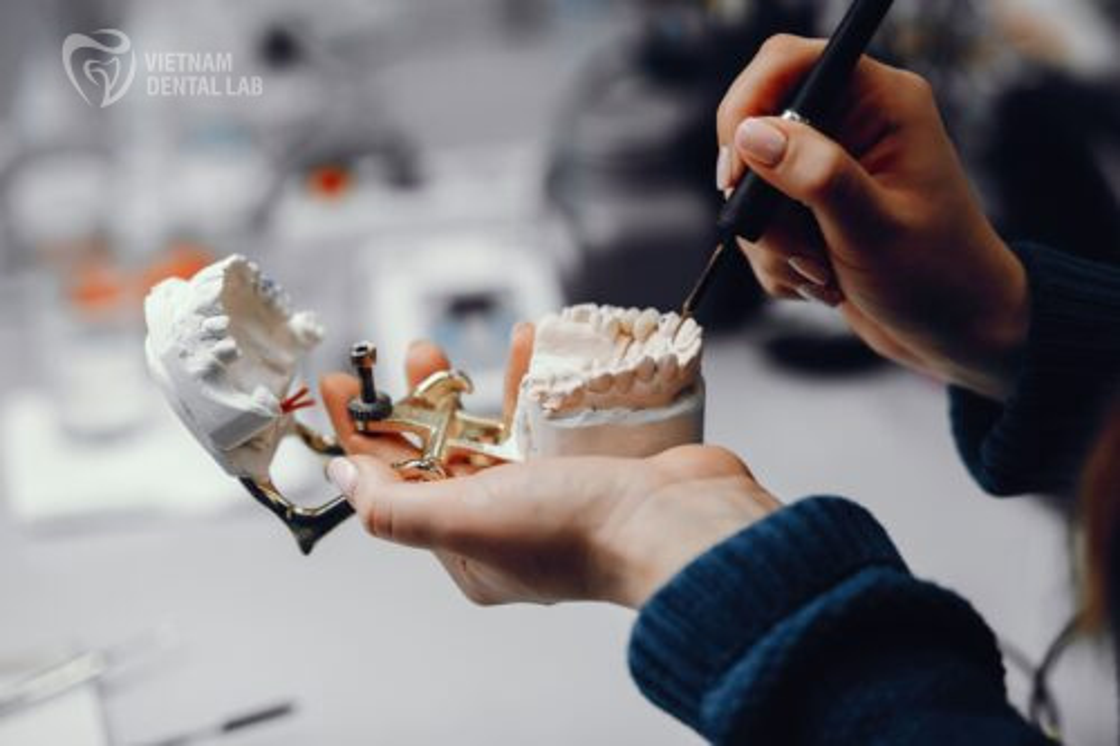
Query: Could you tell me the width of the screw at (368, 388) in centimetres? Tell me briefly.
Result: Somewhere near 1.3 cm.
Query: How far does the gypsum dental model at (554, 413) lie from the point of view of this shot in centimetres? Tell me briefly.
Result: About 63.8 cm.
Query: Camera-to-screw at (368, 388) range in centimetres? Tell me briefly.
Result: 65.5 cm or so.
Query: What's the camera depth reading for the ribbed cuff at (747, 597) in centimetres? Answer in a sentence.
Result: That's 55.8 cm.
